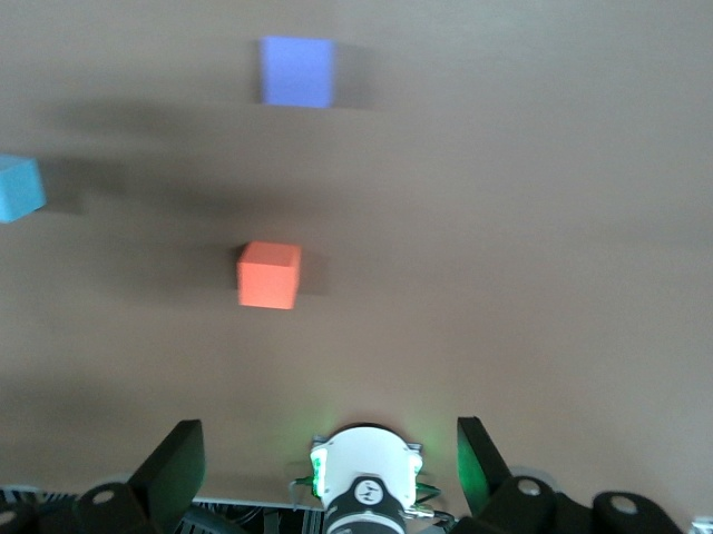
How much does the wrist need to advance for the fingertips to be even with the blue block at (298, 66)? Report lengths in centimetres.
26.5 centimetres forward.
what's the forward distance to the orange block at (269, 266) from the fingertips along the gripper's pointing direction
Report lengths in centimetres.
Close to 35.6 centimetres.
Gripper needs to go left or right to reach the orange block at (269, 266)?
Easy: left.
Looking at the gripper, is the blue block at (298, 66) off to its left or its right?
Left, no doubt.
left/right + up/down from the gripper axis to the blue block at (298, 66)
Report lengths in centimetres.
Move the gripper 4.4 centimetres left and 22.0 centimetres up.
